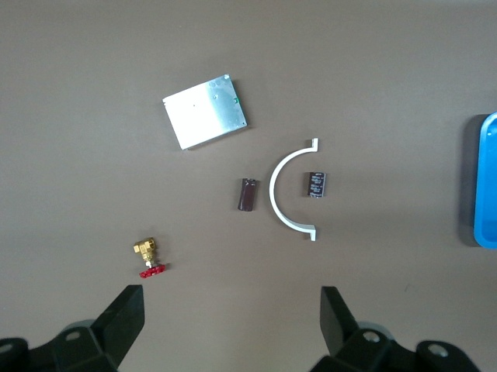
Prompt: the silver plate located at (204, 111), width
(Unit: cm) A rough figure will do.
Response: 13 cm

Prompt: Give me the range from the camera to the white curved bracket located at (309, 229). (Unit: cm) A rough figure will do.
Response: 59 cm

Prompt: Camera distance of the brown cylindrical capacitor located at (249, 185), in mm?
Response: 584 mm

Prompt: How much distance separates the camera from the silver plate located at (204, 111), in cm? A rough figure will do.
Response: 55 cm

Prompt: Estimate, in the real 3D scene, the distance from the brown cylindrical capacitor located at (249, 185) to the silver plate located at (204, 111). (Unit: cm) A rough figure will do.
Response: 16 cm

